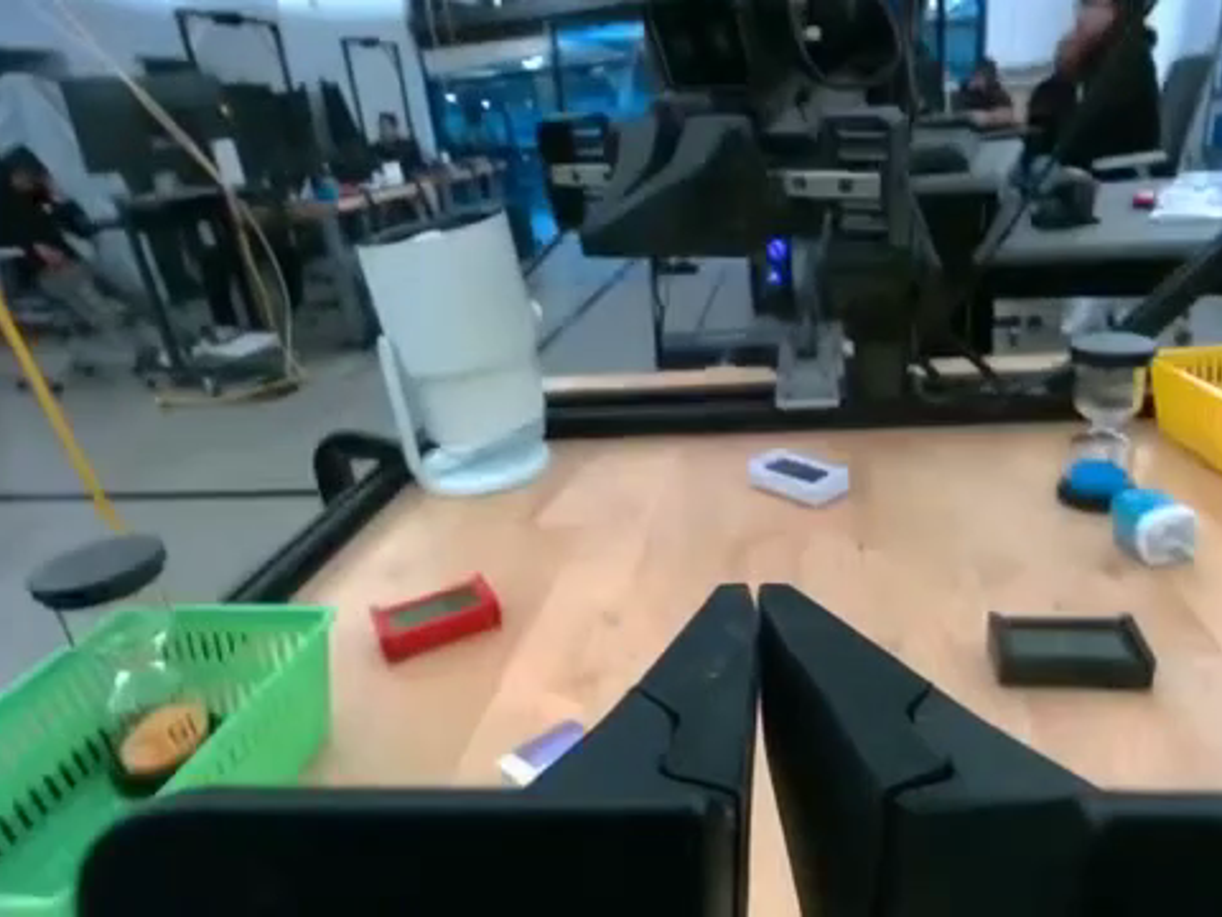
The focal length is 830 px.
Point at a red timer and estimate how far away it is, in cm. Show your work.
Pixel: (446, 615)
Edges: (380, 636), (496, 599)
Size in the image = √((496 − 380)² + (636 − 599)²) = 122 px
Actual size ≈ 6.0 cm
Distance from the camera = focal length × actual size ÷ size in the image = 830 × 6.0 ÷ 122 = 40.8 cm
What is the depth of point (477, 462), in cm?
61.2
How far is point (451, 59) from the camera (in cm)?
403.5
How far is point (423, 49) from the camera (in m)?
4.026
